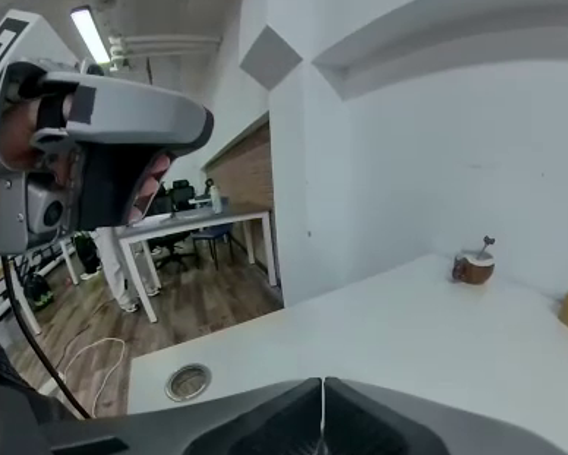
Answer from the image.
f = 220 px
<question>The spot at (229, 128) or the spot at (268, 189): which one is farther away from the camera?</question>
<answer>The spot at (229, 128)</answer>
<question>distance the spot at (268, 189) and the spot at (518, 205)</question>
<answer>1.84 metres</answer>
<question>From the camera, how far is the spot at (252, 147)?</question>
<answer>2.31 metres</answer>
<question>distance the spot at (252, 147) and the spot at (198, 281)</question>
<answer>1.61 metres</answer>
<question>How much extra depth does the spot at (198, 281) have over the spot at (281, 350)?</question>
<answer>2.20 metres</answer>
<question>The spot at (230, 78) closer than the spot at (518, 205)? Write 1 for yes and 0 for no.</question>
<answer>0</answer>
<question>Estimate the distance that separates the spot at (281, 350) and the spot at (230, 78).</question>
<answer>2.75 metres</answer>
